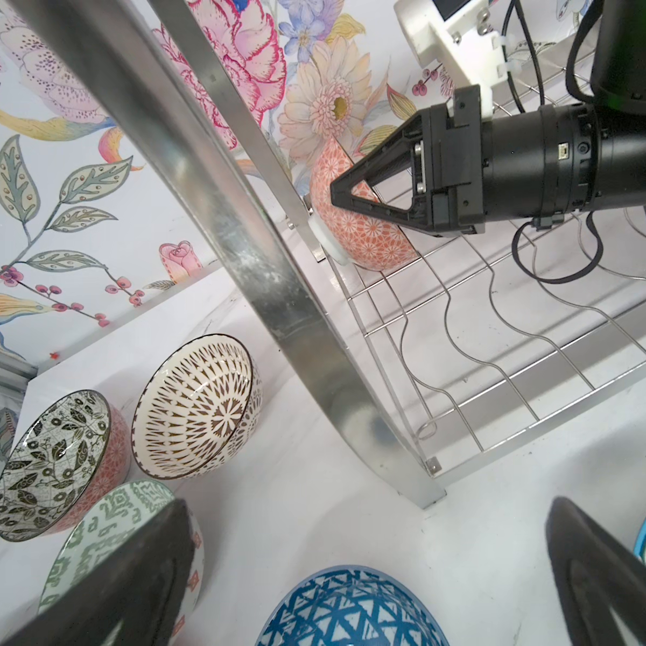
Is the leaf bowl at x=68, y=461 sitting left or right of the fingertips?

Easy: left.

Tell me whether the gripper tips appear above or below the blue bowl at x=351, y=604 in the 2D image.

In the 2D image, the gripper tips are above the blue bowl at x=351, y=604.

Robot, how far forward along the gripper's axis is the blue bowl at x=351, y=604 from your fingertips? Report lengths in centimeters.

About 5.3 cm.

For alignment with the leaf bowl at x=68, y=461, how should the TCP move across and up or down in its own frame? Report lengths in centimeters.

Go 29.5 cm to the left and 19.5 cm down.

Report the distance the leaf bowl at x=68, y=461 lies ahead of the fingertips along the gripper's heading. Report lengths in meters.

Looks like 0.202 m.

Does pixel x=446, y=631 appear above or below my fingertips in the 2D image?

In the 2D image, pixel x=446, y=631 is below the fingertips.

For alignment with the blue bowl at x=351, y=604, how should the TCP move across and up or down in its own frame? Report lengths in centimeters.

In the tool frame, pointing the fingers straight at the blue bowl at x=351, y=604 calls for a shift of 0.9 cm to the left and 14.1 cm down.

